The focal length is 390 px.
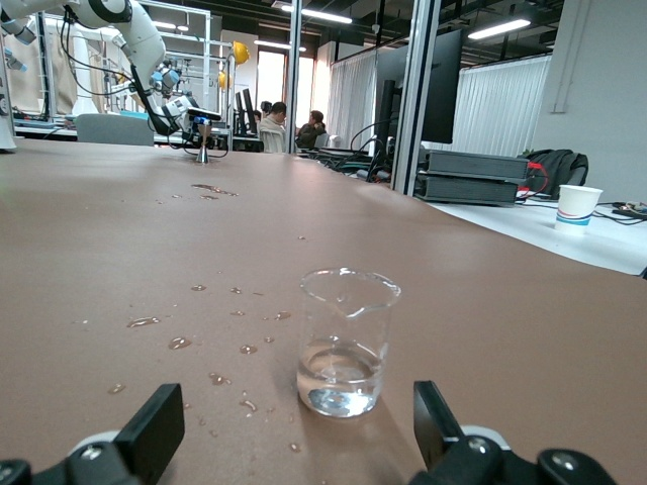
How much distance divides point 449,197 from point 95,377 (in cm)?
88.2

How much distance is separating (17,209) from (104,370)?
0.426 metres

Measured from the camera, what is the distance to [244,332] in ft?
0.859

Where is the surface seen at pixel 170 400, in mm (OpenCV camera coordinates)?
(-54, 55, 136)

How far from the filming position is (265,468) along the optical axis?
160 millimetres

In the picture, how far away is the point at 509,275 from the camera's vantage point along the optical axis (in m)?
0.425

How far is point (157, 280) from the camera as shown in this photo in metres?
0.332

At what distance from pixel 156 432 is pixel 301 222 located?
0.463 metres

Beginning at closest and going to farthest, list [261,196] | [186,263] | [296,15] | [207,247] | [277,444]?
[277,444], [186,263], [207,247], [261,196], [296,15]

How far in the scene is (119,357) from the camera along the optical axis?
223 millimetres

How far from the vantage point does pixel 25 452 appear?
0.516 feet

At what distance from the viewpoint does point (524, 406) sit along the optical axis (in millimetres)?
212

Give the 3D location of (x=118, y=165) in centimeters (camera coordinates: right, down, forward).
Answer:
(-53.7, -20.5, 100.9)

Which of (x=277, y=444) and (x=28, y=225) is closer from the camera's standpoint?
(x=277, y=444)

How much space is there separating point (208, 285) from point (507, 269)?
0.327 m

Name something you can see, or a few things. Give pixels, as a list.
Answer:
- small clear glass beaker [344,345]

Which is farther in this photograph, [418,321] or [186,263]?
[186,263]

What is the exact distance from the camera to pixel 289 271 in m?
0.379
